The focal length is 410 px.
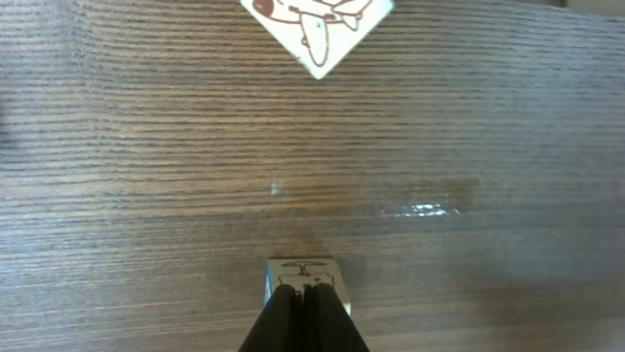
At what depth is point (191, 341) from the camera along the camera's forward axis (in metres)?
0.195

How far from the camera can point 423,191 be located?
0.583 ft

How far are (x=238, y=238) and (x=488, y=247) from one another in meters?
0.118

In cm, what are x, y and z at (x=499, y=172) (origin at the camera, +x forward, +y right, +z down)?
(18.0, 8.1, -0.2)

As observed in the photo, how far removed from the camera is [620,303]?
0.236m

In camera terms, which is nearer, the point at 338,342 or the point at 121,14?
the point at 338,342

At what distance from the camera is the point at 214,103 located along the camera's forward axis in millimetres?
146

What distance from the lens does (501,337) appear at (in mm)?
232

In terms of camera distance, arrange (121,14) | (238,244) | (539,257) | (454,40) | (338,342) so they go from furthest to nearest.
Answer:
(539,257) > (238,244) > (454,40) > (121,14) > (338,342)

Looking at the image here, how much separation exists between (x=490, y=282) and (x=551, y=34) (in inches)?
4.77

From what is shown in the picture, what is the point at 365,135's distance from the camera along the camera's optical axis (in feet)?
0.529

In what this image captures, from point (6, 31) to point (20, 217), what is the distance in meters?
0.069

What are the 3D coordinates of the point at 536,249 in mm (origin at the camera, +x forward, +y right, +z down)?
(206, 111, 36)

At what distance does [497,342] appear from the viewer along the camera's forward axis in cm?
23.4

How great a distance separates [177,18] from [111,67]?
28 millimetres

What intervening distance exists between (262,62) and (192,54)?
0.024 meters

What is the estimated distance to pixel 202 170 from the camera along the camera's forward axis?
15.7cm

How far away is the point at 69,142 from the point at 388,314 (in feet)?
0.530

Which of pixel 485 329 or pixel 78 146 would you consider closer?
pixel 78 146

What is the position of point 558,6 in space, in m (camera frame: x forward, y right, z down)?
(0.149, 0.090, -0.062)

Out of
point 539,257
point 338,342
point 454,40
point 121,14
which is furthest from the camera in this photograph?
point 539,257

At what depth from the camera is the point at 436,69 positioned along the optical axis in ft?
0.503

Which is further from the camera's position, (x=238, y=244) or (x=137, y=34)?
(x=238, y=244)
